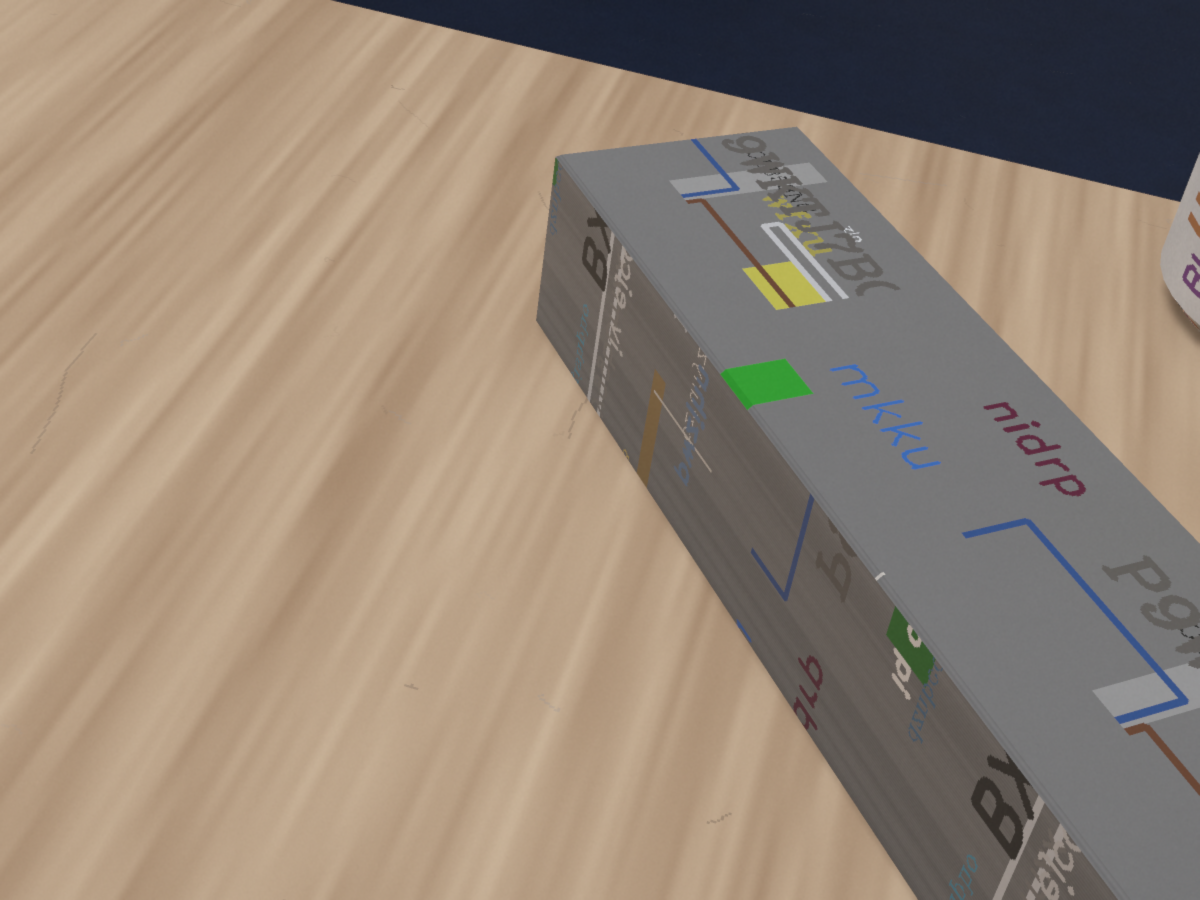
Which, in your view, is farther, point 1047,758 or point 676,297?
point 676,297

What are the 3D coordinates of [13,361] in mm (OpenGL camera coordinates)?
(-101, 15, -296)

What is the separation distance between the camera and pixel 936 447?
0.815 ft

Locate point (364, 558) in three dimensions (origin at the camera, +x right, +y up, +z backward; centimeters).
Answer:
(-3.7, -1.7, -26.9)

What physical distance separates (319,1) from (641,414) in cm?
18.0

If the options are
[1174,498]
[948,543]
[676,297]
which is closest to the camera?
[948,543]

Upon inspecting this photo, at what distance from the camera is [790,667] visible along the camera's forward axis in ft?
0.83

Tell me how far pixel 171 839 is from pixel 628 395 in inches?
4.21

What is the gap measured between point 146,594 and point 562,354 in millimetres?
91

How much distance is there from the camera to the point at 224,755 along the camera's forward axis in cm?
23.7

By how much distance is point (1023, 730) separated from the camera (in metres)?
0.21

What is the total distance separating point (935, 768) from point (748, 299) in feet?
0.28

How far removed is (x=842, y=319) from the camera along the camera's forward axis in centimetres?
27.1

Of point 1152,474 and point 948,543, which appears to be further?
point 1152,474

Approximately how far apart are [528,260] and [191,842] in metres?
0.15

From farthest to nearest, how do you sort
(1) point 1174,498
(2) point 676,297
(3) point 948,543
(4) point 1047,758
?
(1) point 1174,498
(2) point 676,297
(3) point 948,543
(4) point 1047,758

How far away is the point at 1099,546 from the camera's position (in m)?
0.24

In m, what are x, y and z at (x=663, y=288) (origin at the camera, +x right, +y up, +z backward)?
(0.010, 0.025, -0.271)

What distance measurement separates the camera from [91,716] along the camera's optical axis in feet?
0.78

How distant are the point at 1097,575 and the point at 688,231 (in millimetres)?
92

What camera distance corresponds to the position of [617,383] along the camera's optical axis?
0.29 metres

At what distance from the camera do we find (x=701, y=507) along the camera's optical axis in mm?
271
